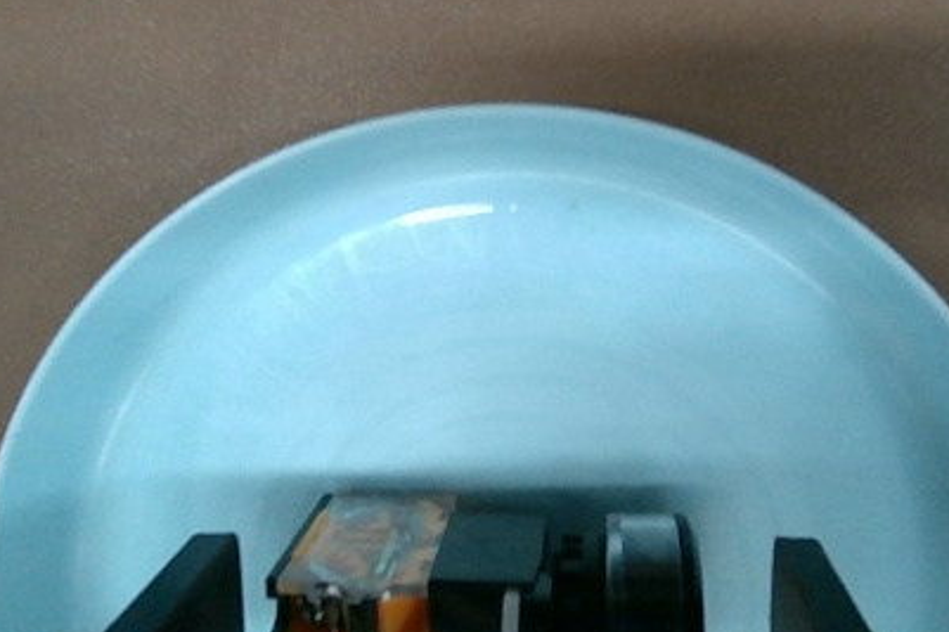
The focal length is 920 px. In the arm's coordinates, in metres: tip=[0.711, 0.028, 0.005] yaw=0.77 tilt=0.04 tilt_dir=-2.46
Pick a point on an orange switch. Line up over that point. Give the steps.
Orange switch: at (474, 626)
Going straight down, the gripper lands at: (506, 588)
Gap right in the picture: about -0.002 m
Gap up in the picture: about 0.008 m (measured parallel to the ground, though from here the point appears below the landing spot)
Picture right, in the arm's axes = (cos(yaw), sin(yaw)) = (cos(0.77), sin(0.77)) = (0.718, 0.696)
Picture up, in the arm's axes = (-sin(yaw), cos(yaw)) = (-0.696, 0.718)
Move = gap right * picture right + gap up * picture up = -0.002 * (0.718, 0.696) + 0.008 * (-0.696, 0.718) = (-0.007, 0.004) m
New position = tip + move = (0.711, 0.028) + (-0.007, 0.004) = (0.704, 0.032) m
Length of the move = sqrt((-0.007)^2 + 0.004^2) = 0.008 m
Lined up to begin with (within 0.02 m)? 0.008 < 0.02, so yes
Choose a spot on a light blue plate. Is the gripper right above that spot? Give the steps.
Light blue plate: at (509, 254)
Going straight down, the gripper lands at: (506, 588)
Gap right in the picture: about 0.002 m
Gap up in the picture: about 0.061 m
Picture right, in the arm's axes = (cos(yaw), sin(yaw)) = (cos(0.77), sin(0.77)) = (0.718, 0.696)
Picture up, in the arm's axes = (-sin(yaw), cos(yaw)) = (-0.696, 0.718)
Move = gap right * picture right + gap up * picture up = 0.002 * (0.718, 0.696) + 0.061 * (-0.696, 0.718) = (-0.041, 0.045) m
New position = tip + move = (0.711, 0.028) + (-0.041, 0.045) = (0.670, 0.073) m
Length of the move = sqrt((-0.041)^2 + 0.045^2) = 0.061 m
Lined up (within 0.02 m)? 0.061 >= 0.02, so no
